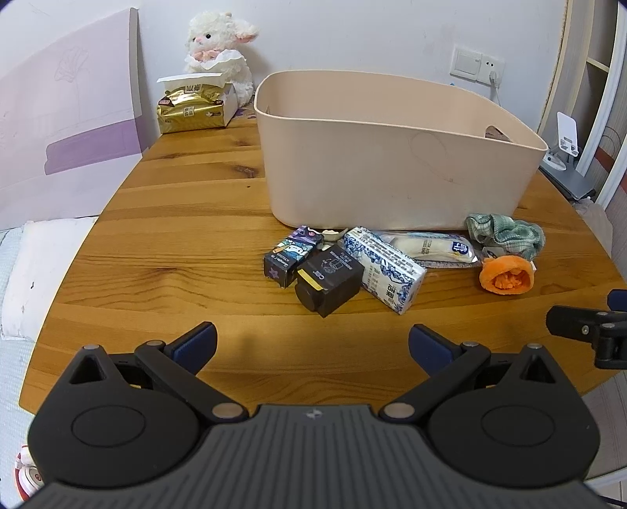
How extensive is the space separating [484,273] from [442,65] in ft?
2.15

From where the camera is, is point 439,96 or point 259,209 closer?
point 259,209

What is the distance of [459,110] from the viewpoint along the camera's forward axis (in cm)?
35.2

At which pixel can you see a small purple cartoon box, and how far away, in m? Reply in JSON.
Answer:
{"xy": [292, 257], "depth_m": 0.230}

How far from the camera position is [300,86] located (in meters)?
0.34

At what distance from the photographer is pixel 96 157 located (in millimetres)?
579

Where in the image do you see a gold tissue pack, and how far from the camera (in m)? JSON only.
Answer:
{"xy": [192, 109], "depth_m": 0.440}

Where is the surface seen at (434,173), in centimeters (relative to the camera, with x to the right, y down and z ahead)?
(10.0, -6.9, 22.2)

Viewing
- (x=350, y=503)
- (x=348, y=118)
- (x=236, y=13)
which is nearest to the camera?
(x=350, y=503)

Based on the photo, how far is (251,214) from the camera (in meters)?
0.30

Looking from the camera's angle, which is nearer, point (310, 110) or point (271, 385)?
point (271, 385)

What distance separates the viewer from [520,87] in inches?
23.75

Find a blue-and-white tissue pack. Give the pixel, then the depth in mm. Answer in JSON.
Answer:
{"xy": [386, 268], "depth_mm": 197}

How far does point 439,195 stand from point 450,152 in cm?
4.9

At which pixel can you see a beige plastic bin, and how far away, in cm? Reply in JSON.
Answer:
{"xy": [392, 165], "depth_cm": 21.7}

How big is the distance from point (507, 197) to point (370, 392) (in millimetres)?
230

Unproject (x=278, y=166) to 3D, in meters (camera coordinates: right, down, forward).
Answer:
(-0.030, -0.073, 0.230)

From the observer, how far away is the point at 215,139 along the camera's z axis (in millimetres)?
439

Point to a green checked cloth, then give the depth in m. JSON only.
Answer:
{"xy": [505, 232], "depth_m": 0.218}

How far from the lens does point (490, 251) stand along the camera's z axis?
0.25 meters

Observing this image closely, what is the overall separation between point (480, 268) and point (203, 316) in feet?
0.85

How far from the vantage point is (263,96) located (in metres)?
0.27

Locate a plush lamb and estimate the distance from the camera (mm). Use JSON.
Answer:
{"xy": [221, 51], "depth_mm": 465}
